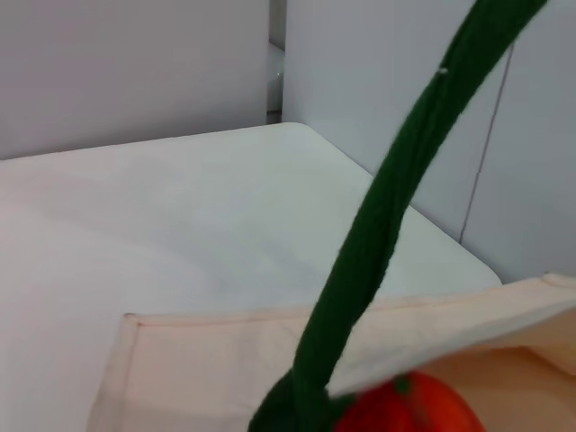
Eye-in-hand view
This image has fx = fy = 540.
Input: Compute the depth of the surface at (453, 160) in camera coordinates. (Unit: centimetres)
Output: 54.6 centimetres.
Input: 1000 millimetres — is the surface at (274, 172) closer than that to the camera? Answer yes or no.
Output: Yes.
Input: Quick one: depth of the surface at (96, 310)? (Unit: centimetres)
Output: 44.3 centimetres.
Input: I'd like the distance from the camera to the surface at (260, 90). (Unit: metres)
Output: 0.845 metres.
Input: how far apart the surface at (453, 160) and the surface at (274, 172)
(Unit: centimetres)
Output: 21.8 centimetres.
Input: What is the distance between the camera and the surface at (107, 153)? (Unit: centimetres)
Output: 68.5 centimetres.
